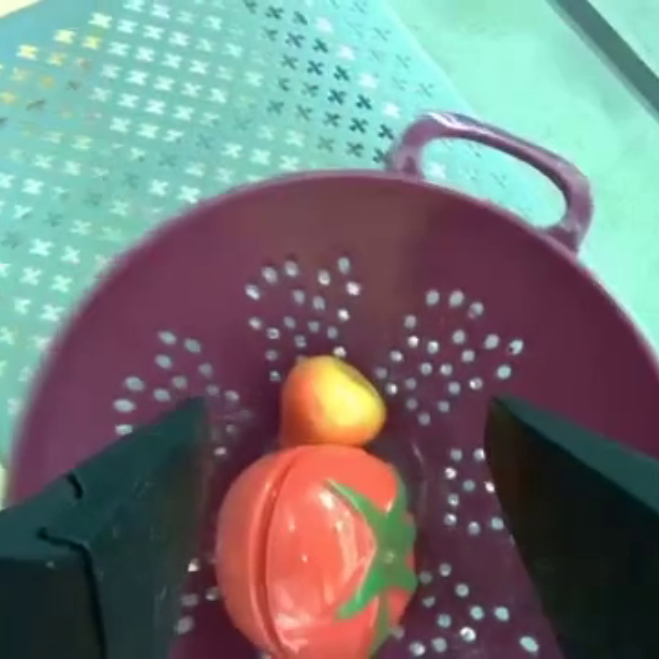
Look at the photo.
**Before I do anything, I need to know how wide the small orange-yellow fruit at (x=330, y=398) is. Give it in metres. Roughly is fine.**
It's about 0.03 meters across.

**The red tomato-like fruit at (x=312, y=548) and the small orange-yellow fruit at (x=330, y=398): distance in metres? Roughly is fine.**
Looks like 0.04 meters.

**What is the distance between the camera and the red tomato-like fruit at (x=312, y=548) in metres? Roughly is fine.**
About 0.15 meters.

